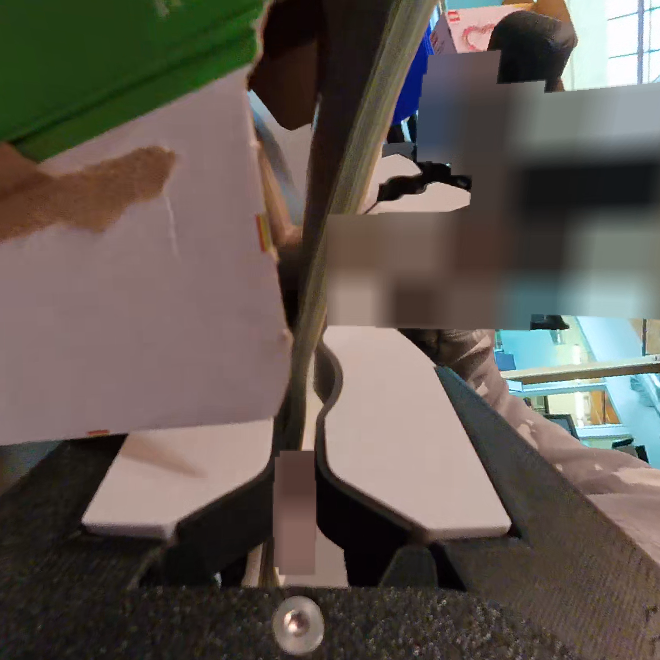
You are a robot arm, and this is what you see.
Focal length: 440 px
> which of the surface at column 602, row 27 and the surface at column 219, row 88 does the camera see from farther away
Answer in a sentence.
Seen from the camera, of the surface at column 602, row 27 and the surface at column 219, row 88 the further one is the surface at column 602, row 27.
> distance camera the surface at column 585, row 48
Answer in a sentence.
The camera sees the surface at column 585, row 48 at a depth of 508.2 centimetres.
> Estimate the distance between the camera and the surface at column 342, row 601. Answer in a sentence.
The picture puts the surface at column 342, row 601 at a depth of 5.2 centimetres.
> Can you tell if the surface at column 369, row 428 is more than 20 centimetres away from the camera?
Nope
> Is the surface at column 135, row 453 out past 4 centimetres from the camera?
Yep
